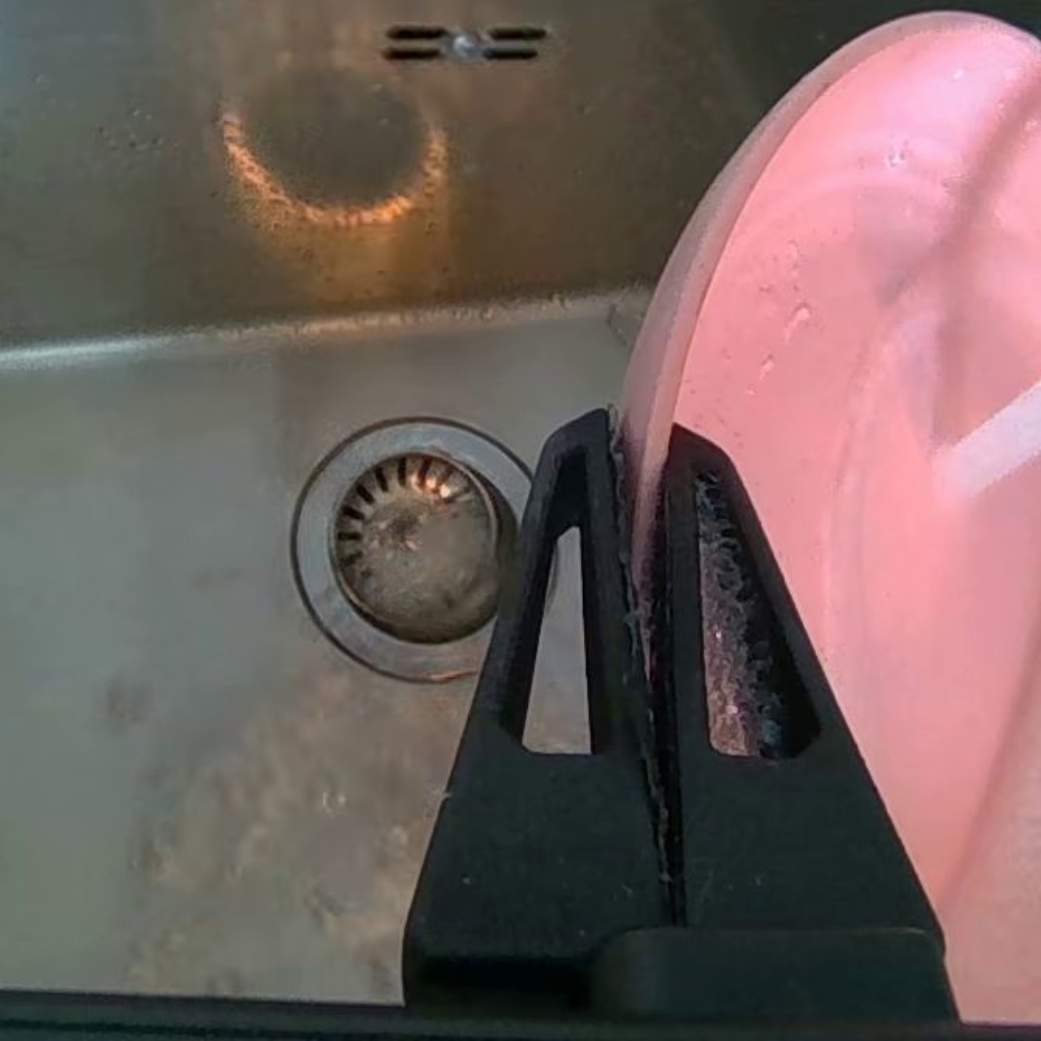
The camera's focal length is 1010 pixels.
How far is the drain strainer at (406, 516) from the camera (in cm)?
42.6
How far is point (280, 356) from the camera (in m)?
0.419
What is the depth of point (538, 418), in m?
0.449
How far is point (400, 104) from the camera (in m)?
0.303
